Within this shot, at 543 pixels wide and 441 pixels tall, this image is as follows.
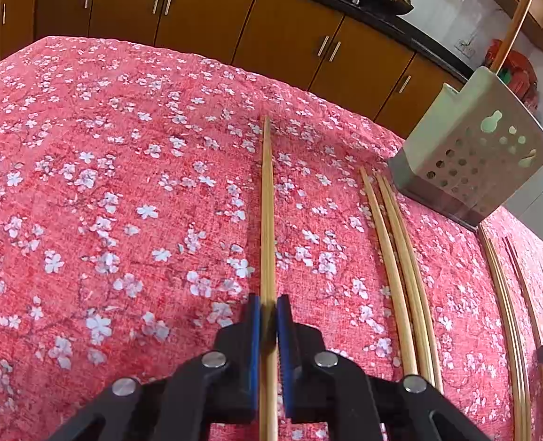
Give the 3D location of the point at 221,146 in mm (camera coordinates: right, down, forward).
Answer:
(-34, -51, 194)

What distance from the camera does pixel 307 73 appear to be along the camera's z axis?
118.7cm

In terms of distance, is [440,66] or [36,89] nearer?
[36,89]

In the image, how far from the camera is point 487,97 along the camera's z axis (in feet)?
0.530

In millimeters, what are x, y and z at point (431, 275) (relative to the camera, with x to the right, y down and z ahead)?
(120, 40, 190)

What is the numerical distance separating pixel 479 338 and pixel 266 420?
0.177 m

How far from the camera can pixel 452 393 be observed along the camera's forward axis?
12.8 cm

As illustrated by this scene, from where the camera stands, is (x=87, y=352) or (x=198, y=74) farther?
(x=198, y=74)

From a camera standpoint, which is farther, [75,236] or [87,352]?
[75,236]

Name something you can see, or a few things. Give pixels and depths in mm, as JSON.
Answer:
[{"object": "red floral tablecloth", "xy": [79, 209], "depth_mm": 123}, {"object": "bamboo chopstick", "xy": [267, 218], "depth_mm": 162}, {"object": "grey perforated utensil holder", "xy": [471, 152], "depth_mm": 204}]

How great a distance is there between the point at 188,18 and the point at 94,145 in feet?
3.899

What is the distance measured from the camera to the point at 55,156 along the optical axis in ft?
0.446

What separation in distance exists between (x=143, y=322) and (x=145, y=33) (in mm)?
1371

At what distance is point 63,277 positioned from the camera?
10.0cm

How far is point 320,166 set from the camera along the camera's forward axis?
22.3cm

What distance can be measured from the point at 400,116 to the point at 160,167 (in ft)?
4.771

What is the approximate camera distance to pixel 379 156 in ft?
0.913

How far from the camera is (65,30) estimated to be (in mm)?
918
